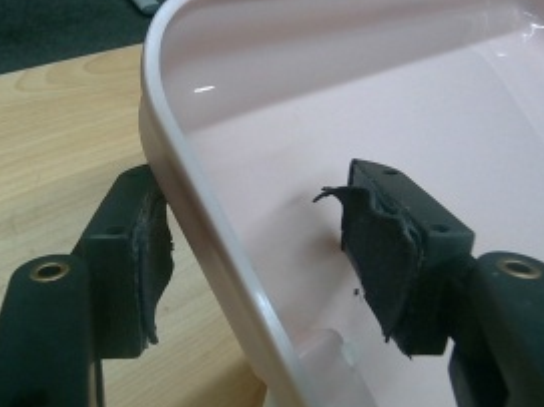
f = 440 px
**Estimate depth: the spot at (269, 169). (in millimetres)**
142 millimetres

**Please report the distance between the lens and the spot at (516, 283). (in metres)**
0.072 metres

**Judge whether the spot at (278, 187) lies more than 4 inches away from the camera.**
Yes

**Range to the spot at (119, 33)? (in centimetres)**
133.4 centimetres

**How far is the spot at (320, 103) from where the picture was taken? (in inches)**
6.6 inches

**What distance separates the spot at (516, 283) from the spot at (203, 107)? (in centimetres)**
9.3 centimetres

